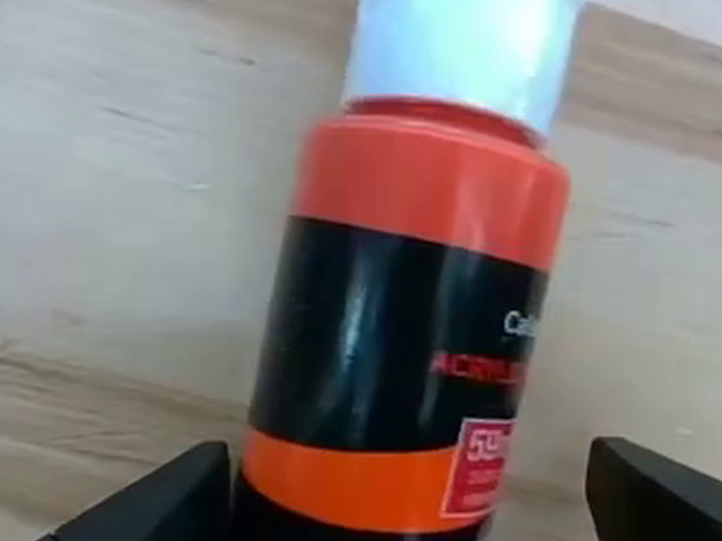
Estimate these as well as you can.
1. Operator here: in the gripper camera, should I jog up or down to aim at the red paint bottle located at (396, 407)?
up
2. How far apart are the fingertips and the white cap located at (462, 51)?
6.1 centimetres
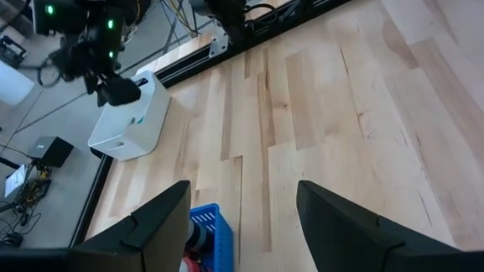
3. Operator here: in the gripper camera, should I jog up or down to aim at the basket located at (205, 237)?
down
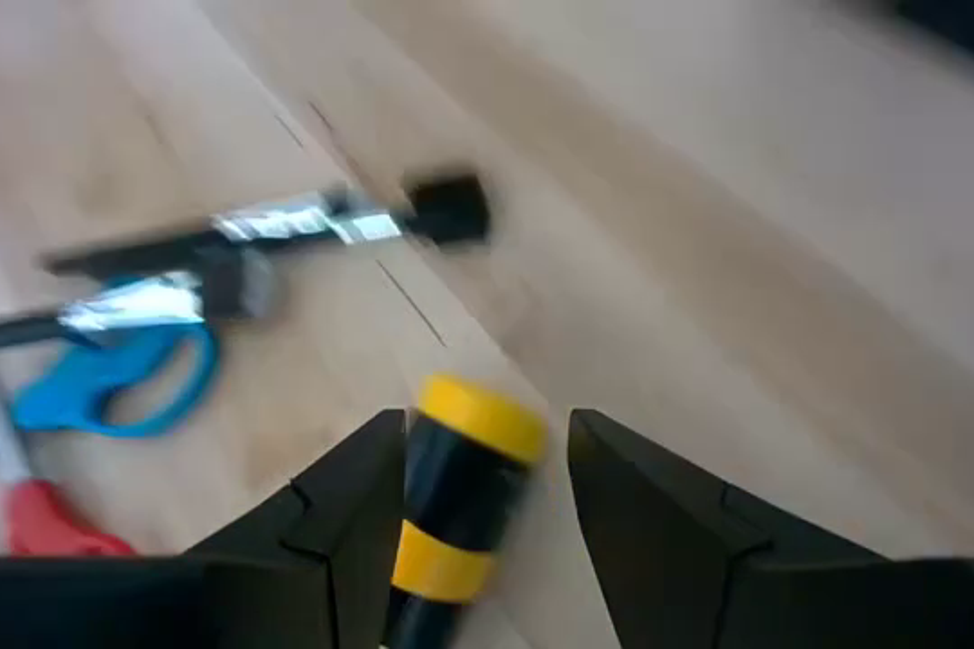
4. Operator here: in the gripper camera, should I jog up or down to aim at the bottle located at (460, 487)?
down
